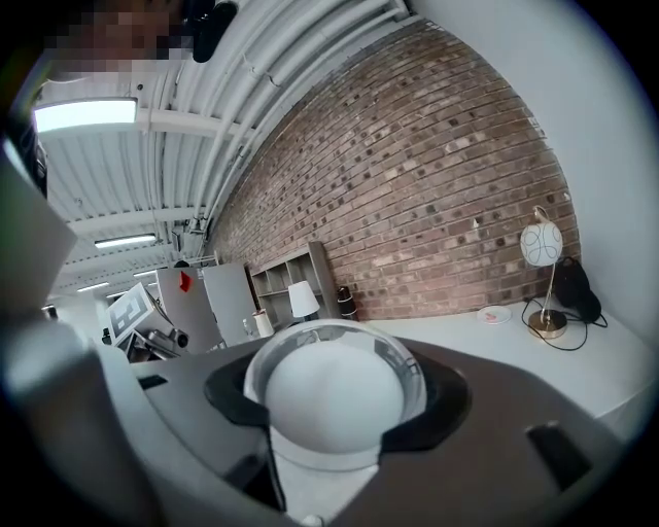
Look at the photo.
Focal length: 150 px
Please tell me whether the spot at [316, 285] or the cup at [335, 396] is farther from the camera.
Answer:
The spot at [316, 285].
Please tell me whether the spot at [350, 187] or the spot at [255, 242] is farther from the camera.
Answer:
The spot at [255, 242].
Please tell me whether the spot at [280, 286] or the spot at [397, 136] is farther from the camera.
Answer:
The spot at [280, 286].
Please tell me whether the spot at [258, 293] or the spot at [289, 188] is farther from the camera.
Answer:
The spot at [258, 293].
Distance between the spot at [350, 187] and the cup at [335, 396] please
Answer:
Approximately 943 mm.
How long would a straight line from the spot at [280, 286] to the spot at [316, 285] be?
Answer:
Approximately 404 mm.
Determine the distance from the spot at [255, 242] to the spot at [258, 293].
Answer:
Approximately 581 mm.
